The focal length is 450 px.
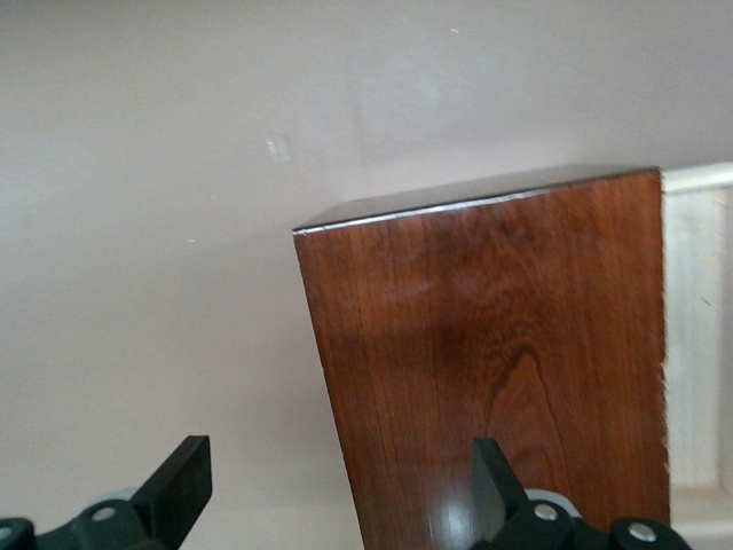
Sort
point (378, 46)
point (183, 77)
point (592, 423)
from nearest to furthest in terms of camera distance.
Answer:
point (592, 423), point (378, 46), point (183, 77)

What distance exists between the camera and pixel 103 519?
0.10 m

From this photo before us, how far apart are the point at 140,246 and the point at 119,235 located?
0.101ft

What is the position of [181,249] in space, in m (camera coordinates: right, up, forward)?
(-0.241, 0.039, 0.567)

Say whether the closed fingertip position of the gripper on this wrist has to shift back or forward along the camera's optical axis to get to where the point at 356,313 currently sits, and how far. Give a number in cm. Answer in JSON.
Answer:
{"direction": "forward", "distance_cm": 17.4}

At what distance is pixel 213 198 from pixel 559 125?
409 millimetres

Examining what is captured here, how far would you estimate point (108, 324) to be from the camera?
23.94 inches

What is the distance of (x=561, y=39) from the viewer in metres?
0.46

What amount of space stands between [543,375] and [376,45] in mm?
378

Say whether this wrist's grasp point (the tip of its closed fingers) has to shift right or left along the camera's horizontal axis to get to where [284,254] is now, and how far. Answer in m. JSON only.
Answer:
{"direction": "left", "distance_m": 0.096}

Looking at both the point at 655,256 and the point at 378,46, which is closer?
the point at 655,256

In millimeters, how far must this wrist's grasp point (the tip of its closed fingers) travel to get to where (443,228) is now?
190

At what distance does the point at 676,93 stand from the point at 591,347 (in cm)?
31.8

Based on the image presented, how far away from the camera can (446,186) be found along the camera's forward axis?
1.661 feet

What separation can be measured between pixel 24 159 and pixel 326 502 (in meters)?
0.61

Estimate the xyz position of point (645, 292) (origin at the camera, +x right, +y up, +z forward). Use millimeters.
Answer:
(194, -9, 311)

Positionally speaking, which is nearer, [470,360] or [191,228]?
[470,360]

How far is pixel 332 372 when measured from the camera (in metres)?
0.35

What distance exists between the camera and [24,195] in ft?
1.88

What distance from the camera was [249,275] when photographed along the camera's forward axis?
0.56 metres

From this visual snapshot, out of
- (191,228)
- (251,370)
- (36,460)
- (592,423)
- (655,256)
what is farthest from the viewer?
(36,460)

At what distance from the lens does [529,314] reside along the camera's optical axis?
0.32 meters

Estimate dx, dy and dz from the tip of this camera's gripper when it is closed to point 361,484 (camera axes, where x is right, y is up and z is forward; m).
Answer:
(0.003, -0.112, 0.214)

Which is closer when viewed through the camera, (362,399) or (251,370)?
(362,399)

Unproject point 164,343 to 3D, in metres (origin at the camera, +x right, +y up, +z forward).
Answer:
(-0.282, -0.086, 0.605)

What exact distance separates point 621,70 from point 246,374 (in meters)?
0.57

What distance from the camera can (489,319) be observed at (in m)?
0.33
